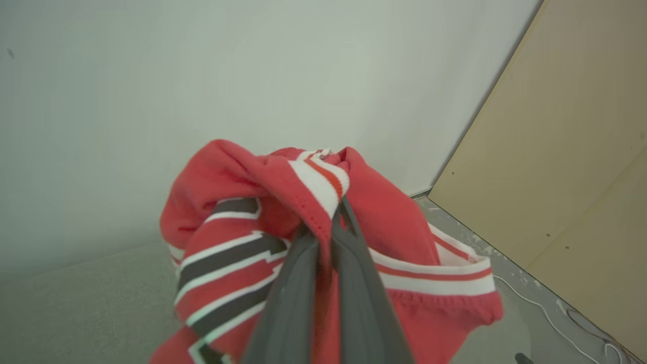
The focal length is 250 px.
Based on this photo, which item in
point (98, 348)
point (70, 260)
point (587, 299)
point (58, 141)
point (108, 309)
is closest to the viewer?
point (98, 348)

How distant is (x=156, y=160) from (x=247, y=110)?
0.197 m

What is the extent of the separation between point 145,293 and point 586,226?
1.212 m

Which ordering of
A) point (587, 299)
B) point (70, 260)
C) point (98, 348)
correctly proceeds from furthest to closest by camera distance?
point (587, 299), point (70, 260), point (98, 348)

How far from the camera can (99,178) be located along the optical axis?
1.298 ft

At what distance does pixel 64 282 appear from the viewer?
0.998ft

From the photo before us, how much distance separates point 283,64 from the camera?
478 mm

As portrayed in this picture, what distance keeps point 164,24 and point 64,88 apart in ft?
0.536

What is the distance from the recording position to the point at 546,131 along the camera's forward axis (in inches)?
32.44

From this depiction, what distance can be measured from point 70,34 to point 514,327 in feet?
2.812

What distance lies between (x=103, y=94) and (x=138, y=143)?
8.8cm

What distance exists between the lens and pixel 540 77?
2.639ft

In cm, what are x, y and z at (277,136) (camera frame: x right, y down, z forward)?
(-11.2, -13.5, 57.9)

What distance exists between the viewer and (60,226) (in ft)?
1.286

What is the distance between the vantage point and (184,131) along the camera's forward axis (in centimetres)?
44.7

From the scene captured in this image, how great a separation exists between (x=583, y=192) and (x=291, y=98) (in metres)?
0.977

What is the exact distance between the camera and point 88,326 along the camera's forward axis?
264 millimetres

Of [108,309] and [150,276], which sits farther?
[150,276]

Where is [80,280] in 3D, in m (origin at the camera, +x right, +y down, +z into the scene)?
(-0.330, 0.119, 0.311)

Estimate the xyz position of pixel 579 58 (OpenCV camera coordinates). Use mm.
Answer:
(797, -420, 711)

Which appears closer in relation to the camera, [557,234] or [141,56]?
[141,56]

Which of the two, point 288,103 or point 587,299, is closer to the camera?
point 288,103

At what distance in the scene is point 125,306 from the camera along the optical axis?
29.4cm
